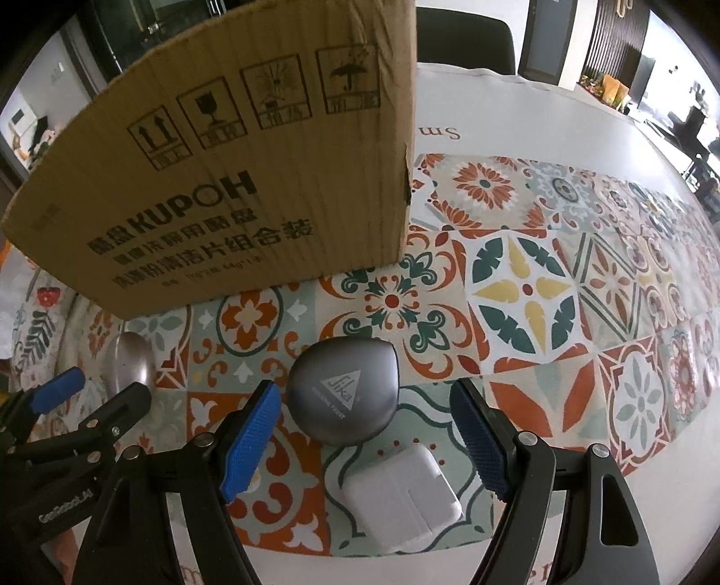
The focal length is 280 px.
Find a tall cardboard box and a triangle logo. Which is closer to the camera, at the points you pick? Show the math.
Tall cardboard box: at (247, 179), depth ≈ 8.9 cm
Triangle logo: at (344, 396), depth ≈ 12.0 cm
Comparison: 8.9 < 12.0
Closer: tall cardboard box
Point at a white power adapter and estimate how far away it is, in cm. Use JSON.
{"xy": [400, 495], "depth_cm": 9.9}
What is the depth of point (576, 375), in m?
0.14
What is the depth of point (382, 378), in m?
0.12
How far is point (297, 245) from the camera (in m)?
0.14
